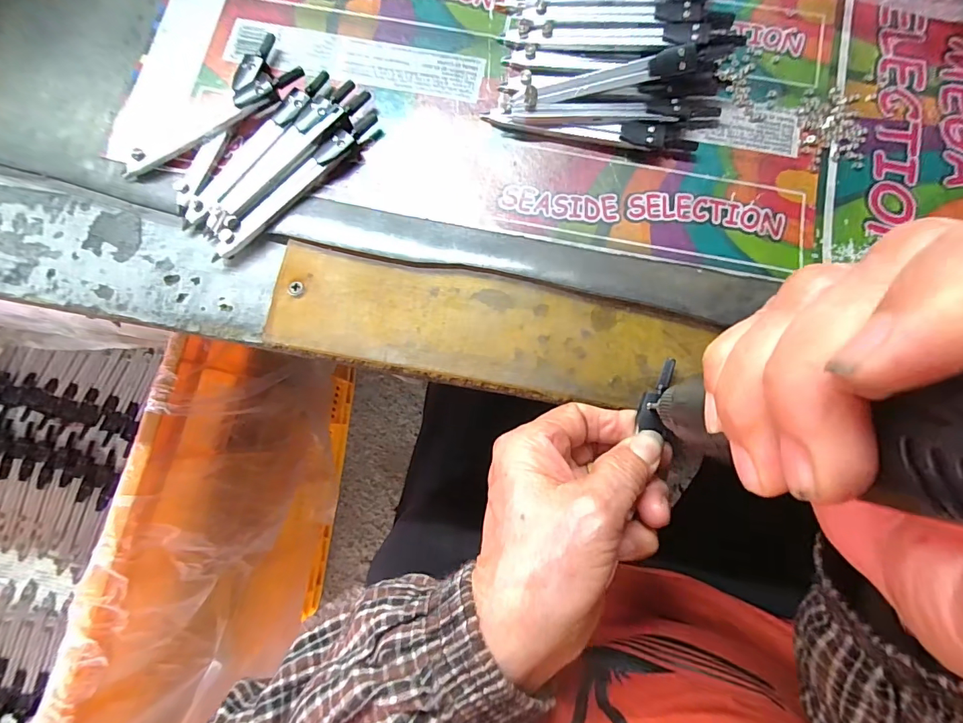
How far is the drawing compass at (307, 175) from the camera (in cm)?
24.0
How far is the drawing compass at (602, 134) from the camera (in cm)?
23.9
